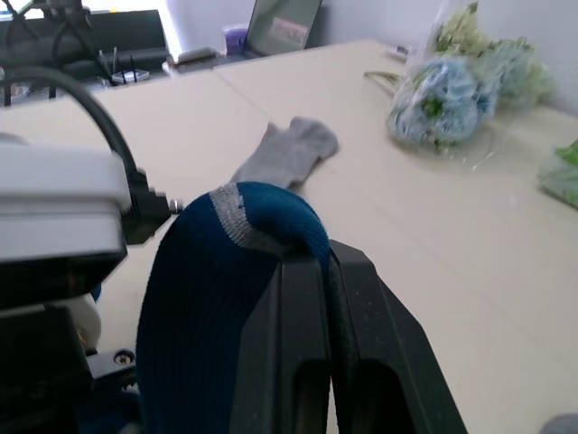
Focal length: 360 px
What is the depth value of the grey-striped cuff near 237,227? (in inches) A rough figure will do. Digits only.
4

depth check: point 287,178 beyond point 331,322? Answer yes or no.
Yes.

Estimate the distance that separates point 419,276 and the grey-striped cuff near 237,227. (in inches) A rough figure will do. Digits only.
9

